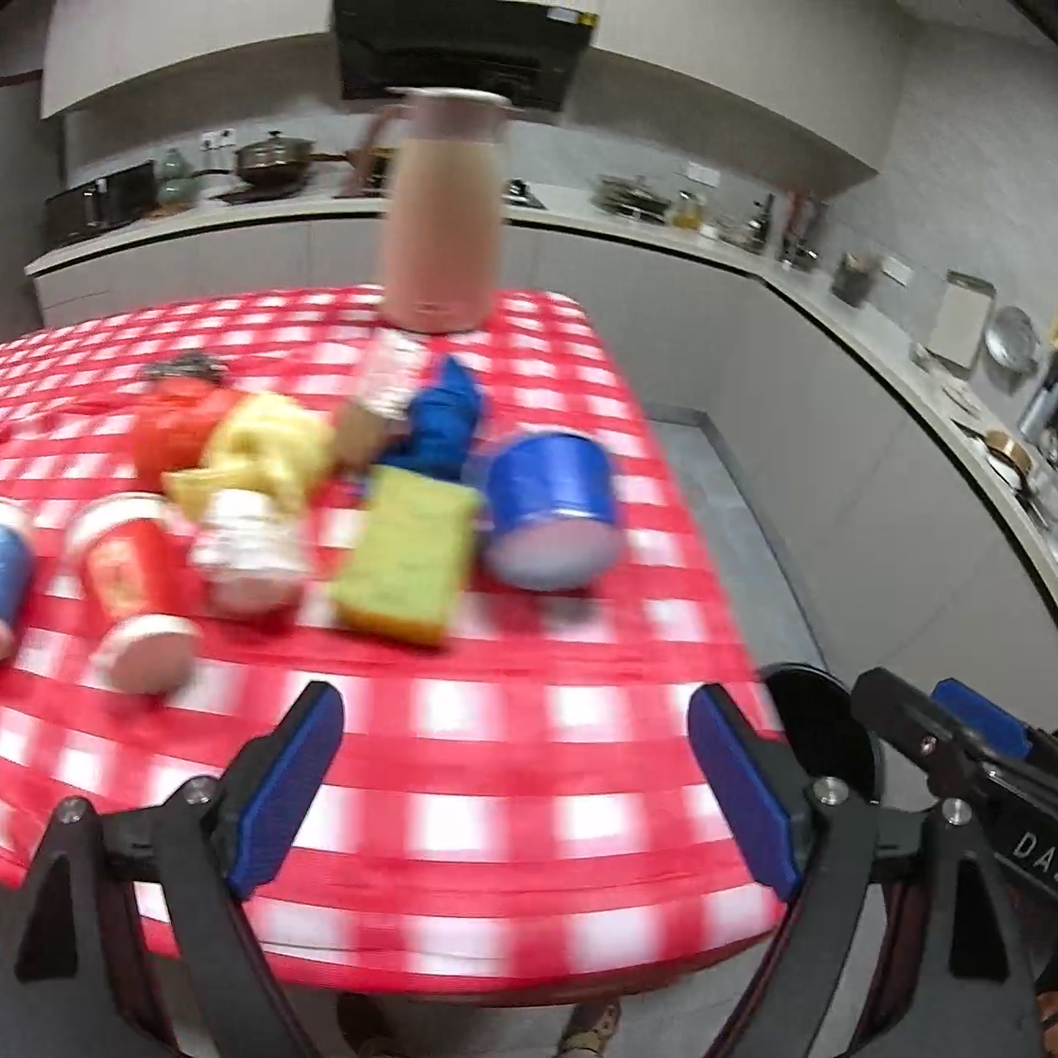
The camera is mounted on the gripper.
Prompt: First claim: the yellow sponge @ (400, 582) is closer to the camera than the tall jug. Second claim: the tall jug is closer to the camera than the yellow sponge. Which should be accepted, the second claim or the first claim?
Response: the first claim

Prompt: Bucketing x into two bins where bin 0 is the left half, which does the part of the black bucket @ (830, 744) fall in, column 1 or column 0?
Response: column 1

Prompt: A laser rangefinder at the camera fires one pulse that strikes both the tall jug and the yellow sponge. Does the reflection off the tall jug come back earlier?
Response: no

